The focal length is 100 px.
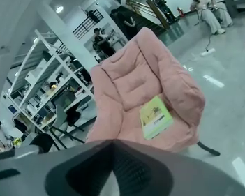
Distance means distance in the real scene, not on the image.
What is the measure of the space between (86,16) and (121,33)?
6.524 feet

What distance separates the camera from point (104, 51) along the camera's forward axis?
3.338 m

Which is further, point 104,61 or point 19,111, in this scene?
point 19,111

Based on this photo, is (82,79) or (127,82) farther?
(82,79)

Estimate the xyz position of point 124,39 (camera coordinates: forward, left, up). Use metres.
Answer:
(3.257, -0.096, 1.984)

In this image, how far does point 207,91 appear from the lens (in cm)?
96.1

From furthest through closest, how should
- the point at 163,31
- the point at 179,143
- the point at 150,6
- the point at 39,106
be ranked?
the point at 163,31
the point at 150,6
the point at 39,106
the point at 179,143

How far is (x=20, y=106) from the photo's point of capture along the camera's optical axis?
6.223 feet

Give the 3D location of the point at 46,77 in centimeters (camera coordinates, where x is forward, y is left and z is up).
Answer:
(201.4, 172.3, 43.5)

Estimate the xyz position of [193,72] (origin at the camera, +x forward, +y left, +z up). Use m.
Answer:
(1.307, -0.998, 0.339)

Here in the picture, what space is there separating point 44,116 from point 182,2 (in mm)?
5332

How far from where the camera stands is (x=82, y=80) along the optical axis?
6.538 ft

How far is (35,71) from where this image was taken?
1649 mm

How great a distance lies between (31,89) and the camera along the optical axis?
1.673 metres

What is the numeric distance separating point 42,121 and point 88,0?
16.318 ft

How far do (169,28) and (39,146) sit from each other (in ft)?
14.287

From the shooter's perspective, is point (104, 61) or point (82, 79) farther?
point (82, 79)

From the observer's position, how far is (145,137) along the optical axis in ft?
1.660

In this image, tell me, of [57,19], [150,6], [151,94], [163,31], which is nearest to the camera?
[151,94]

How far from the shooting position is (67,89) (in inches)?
76.94

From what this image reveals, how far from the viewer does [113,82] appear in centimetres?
87.4

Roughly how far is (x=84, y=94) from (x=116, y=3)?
5125 millimetres

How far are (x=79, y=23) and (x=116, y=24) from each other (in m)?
1.849
